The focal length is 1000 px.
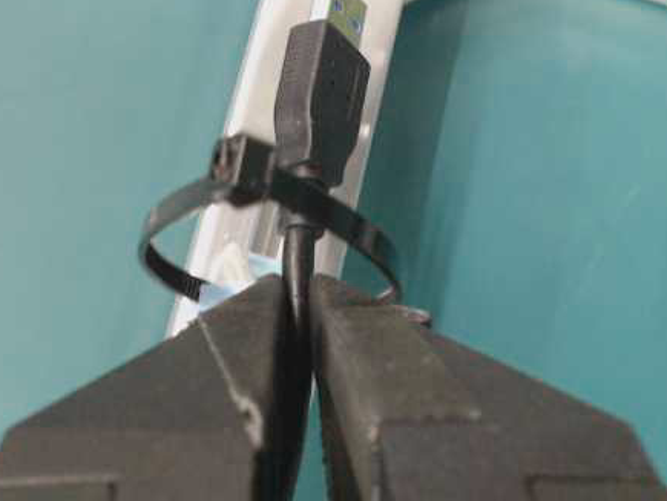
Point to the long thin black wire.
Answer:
(302, 248)

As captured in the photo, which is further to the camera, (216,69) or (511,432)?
(216,69)

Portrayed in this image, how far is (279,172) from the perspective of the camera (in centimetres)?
14.1

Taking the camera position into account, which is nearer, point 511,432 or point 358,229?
point 511,432

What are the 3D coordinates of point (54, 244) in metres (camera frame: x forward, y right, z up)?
(0.214, -0.061, 0.001)

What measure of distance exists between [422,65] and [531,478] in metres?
0.19

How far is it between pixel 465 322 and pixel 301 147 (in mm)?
85

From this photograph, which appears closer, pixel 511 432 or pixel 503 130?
pixel 511 432

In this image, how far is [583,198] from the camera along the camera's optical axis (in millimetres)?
248

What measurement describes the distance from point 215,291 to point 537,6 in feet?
0.42

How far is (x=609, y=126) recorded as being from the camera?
0.26 metres

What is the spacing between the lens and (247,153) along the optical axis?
0.437 ft

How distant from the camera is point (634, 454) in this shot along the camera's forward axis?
7.9cm

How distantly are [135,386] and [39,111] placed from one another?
147 mm

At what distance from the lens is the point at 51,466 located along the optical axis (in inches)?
2.89

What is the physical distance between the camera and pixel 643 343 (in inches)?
9.40

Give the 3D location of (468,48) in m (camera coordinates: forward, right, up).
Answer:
(0.254, 0.034, 0.051)

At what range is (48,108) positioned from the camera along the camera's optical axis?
0.22 m
